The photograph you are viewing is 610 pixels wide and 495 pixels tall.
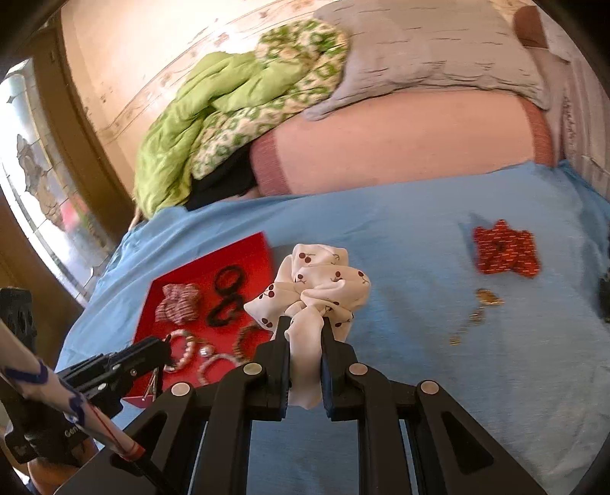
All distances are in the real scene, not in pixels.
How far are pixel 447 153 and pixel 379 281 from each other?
351mm

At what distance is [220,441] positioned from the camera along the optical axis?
44 mm

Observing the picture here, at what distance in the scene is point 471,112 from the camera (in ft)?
1.05

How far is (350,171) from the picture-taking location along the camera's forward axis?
0.47m

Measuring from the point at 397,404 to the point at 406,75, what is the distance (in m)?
0.53

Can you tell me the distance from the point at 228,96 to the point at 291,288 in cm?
59.1

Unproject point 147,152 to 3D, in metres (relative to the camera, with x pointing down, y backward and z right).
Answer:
(-0.362, -0.583, -0.501)

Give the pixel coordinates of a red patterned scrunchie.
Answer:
[505,249]

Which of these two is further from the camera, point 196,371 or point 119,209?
point 119,209

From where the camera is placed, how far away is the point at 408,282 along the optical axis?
24.8 centimetres

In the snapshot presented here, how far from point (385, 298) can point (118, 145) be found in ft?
4.57

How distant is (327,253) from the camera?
0.464 feet

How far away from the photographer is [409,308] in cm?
22.4

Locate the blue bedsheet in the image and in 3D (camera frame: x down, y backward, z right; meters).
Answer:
(400, 373), at (0.099, -0.178, 0.089)

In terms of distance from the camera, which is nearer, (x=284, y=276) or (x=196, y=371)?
(x=284, y=276)

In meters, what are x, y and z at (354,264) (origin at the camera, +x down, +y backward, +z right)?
(0.003, -0.298, 0.069)

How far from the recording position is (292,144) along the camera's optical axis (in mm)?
481

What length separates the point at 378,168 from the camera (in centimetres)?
44.9

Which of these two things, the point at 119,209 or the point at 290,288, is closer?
the point at 290,288
